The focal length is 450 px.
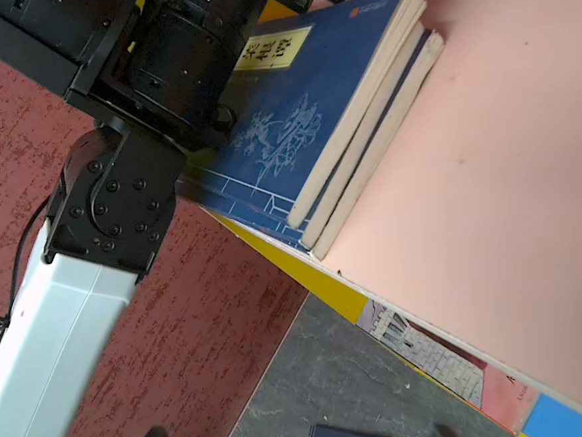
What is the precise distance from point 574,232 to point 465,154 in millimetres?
58

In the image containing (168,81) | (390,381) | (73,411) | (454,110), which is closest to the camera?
(454,110)

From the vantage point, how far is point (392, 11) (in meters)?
0.221

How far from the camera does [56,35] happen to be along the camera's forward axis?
0.224 meters

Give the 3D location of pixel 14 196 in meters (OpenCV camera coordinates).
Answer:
(-0.355, -0.028, 0.578)

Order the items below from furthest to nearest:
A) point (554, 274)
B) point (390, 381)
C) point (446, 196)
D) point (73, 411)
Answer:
1. point (390, 381)
2. point (73, 411)
3. point (446, 196)
4. point (554, 274)

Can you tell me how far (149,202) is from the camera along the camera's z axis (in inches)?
10.06

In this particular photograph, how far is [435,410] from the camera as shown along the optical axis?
57.0cm

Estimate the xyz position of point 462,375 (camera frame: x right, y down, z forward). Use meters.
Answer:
(0.156, 0.132, 0.414)

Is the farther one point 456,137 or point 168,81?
point 168,81

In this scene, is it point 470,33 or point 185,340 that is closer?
point 470,33

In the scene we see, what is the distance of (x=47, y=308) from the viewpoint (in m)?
0.255

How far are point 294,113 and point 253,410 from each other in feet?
2.072

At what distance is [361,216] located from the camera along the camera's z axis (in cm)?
21.8

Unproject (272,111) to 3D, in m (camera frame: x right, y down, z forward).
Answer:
(-0.011, -0.060, 0.266)

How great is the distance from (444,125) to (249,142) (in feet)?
0.374

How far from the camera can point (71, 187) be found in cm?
24.1

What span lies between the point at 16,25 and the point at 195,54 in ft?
0.289

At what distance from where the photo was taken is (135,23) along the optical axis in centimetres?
24.1

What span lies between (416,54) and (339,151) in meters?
0.067

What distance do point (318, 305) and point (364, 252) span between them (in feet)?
1.978

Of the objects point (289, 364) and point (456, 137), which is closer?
point (456, 137)

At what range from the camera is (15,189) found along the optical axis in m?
0.577
